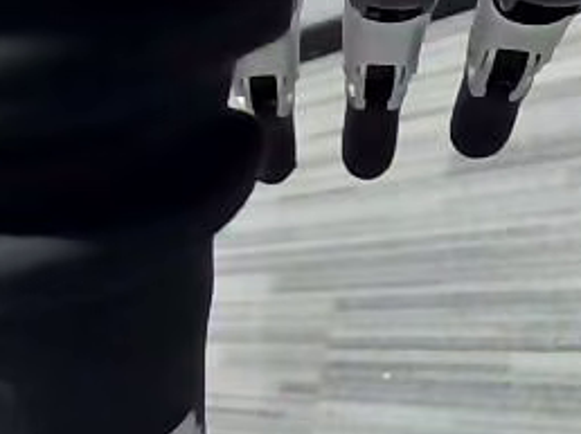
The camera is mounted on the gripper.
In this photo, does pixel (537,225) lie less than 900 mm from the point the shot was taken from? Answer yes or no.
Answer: Yes.
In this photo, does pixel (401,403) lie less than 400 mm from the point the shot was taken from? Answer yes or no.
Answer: No.
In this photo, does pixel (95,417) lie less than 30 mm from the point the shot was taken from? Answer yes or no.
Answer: No.
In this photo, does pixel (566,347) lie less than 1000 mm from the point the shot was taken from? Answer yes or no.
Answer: Yes.
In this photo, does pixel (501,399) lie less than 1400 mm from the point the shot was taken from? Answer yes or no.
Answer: Yes.
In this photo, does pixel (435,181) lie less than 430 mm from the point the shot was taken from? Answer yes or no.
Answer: No.
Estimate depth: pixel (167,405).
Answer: About 64 mm.
